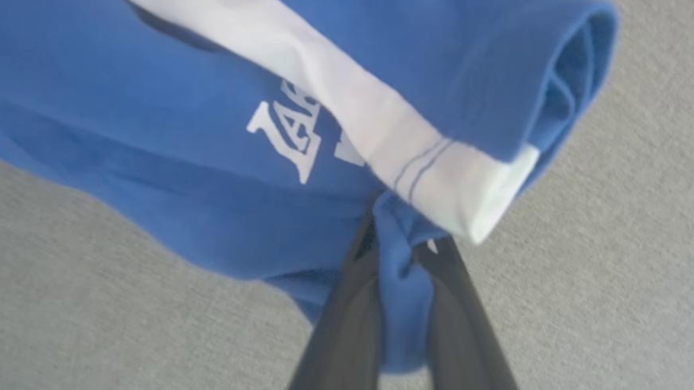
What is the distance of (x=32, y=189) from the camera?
155 mm

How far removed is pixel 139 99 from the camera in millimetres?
117

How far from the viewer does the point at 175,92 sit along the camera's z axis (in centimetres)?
11.6

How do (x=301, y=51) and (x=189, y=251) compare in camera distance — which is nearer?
(x=301, y=51)

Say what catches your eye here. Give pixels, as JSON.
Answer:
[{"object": "white logo", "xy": [298, 134]}]

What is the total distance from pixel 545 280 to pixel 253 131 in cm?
13.3

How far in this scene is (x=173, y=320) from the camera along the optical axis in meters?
0.17

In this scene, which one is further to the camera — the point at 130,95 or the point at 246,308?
the point at 246,308

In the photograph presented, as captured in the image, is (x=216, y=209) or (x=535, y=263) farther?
(x=535, y=263)

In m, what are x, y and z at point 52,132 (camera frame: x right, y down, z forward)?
(-0.092, -0.020, 0.130)

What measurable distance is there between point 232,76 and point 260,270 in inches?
2.32

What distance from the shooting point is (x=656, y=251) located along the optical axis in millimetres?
164

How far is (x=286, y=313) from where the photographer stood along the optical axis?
6.49 inches

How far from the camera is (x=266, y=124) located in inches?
4.69

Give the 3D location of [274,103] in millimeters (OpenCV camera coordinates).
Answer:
(-21, -27, 118)

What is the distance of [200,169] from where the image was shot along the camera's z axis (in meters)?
0.12

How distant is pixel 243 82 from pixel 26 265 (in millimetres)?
118

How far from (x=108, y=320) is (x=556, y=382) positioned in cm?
19.1
